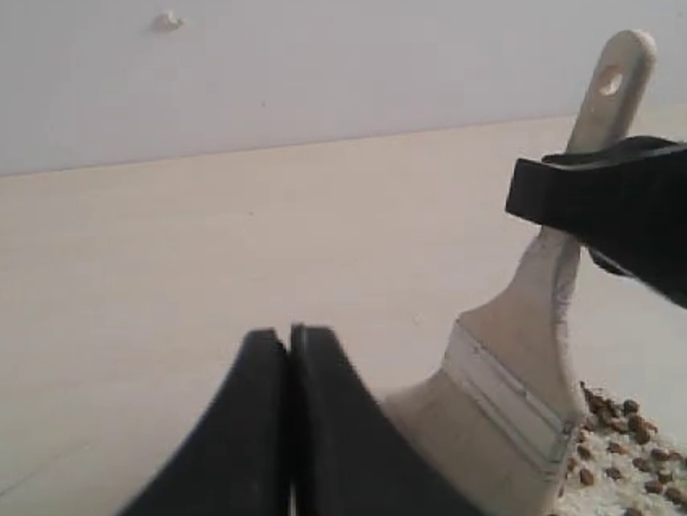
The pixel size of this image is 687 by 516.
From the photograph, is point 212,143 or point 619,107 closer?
point 619,107

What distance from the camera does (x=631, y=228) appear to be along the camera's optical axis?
9.52 inches

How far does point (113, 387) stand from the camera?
1.425 feet

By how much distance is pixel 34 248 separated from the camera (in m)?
0.549

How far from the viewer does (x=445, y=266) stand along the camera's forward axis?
22.23 inches

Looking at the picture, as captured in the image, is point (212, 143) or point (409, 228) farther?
point (212, 143)

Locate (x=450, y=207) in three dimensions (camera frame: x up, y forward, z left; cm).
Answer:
(4.0, 64.0, -8.4)

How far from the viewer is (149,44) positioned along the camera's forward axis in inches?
24.74

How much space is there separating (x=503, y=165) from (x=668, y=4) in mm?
269

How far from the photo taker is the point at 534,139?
774 mm

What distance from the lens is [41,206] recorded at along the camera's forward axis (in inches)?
23.70

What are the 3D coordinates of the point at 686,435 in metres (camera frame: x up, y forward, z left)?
(-0.089, 0.437, -0.173)

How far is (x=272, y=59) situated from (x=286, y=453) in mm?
614

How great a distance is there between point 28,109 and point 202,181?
15.2 centimetres

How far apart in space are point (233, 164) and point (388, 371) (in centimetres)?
29.4

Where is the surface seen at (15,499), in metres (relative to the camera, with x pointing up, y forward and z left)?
(-0.109, 0.367, 0.149)

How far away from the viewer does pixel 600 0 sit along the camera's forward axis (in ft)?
2.550

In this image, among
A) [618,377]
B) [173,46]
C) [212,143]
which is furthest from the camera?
[212,143]

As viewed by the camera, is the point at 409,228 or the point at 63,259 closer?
the point at 63,259

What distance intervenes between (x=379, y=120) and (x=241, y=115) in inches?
5.44

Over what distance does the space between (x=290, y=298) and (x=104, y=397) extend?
138 millimetres

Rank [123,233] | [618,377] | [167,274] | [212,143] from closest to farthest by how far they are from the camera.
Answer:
[618,377]
[167,274]
[123,233]
[212,143]

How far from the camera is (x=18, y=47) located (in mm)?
590
